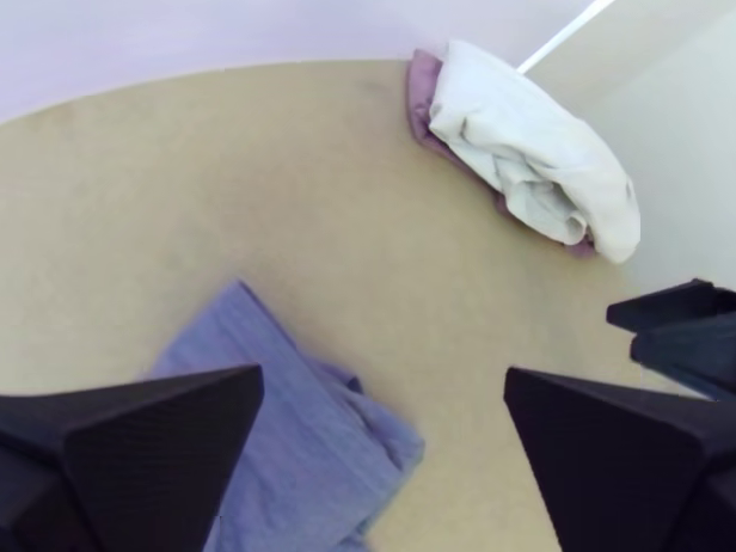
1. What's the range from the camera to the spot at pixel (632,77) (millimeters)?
1264 millimeters.
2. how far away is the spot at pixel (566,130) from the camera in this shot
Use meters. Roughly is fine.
0.40 meters.
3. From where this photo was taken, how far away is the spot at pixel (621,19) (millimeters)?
698 millimeters.
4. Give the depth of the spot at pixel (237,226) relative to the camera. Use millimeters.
279 millimeters.
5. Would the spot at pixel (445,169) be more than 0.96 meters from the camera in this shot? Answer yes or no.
No.
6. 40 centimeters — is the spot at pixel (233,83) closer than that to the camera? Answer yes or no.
Yes.
